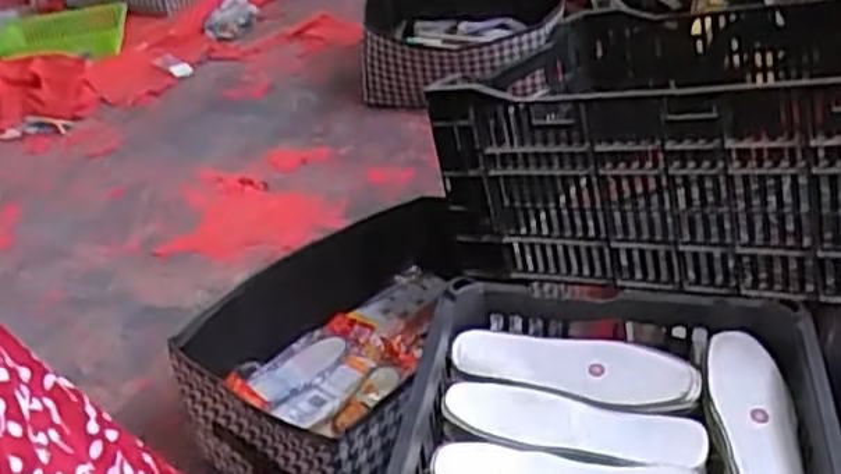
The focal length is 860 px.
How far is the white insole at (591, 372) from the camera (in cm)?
81.3
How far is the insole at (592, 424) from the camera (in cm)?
77.3
